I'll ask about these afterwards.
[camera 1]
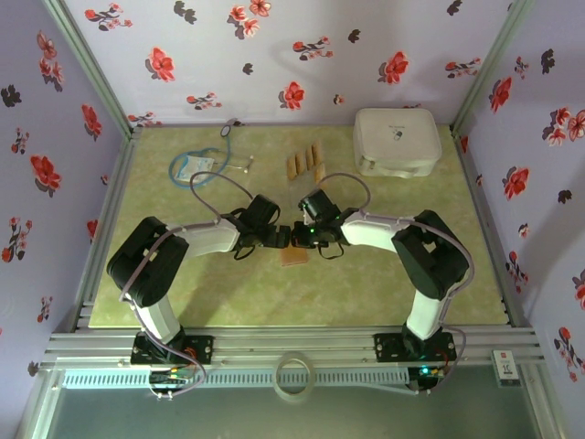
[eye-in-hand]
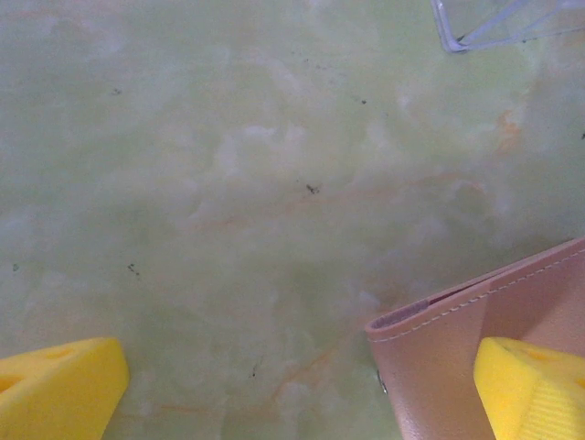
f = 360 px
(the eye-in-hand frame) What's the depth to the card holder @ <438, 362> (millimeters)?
96 millimetres from the camera.

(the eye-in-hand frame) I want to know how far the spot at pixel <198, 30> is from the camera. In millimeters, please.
That's 101 millimetres.

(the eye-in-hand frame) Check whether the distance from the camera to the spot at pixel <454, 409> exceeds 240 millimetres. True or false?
false

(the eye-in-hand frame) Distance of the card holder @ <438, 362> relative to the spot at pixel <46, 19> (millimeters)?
About 140 millimetres.

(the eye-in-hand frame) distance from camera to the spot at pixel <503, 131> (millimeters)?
Around 112 millimetres.

